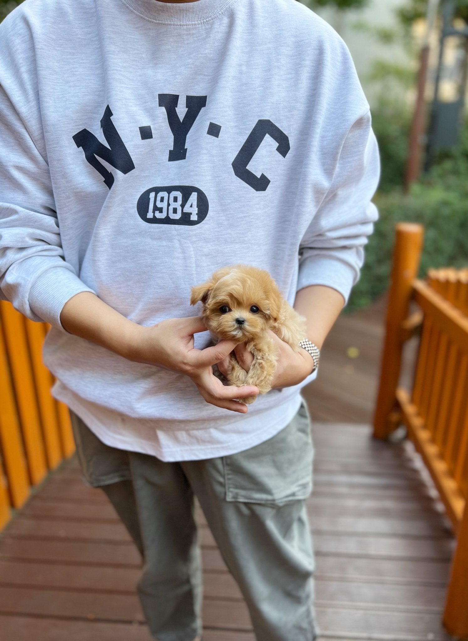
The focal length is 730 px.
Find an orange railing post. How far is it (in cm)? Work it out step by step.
Pixel: (395, 320)
Opposite edges: (379, 438), (410, 224)
Size in pixels = sqrt((410 - 379)**2 + (438 - 224)**2) = 216 px
Real size ~ 81.0 cm
Depth = focal length * real size / size in pixels = 730 * 81.0 / 216 = 273.8 cm
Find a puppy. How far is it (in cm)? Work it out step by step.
Pixel: (249, 320)
Opposite edges: (224, 267), (271, 388)
Size in pixels = sqrt((271 - 224)**2 + (388 - 267)**2) = 130 px
Real size ~ 18.2 cm
Depth = focal length * real size / size in pixels = 730 * 18.2 / 130 = 102.2 cm
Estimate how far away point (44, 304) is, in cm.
109.8
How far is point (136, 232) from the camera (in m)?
1.086
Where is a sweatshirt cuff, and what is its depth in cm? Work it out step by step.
Pixel: (54, 294)
Opposite edges: (37, 316), (72, 272)
Size in pixels = sqrt((72 - 37)**2 + (316 - 272)**2) = 56 px
Real size ~ 8.5 cm
Depth = focal length * real size / size in pixels = 730 * 8.5 / 56 = 110.8 cm
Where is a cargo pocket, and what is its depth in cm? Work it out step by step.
Pixel: (274, 467)
Opposite edges: (226, 499), (311, 438)
Size in pixels = sqrt((311 - 226)**2 + (499 - 438)**2) = 105 px
Real size ~ 18.1 cm
Depth = focal length * real size / size in pixels = 730 * 18.1 / 105 = 125.8 cm
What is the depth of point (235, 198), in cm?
108.3
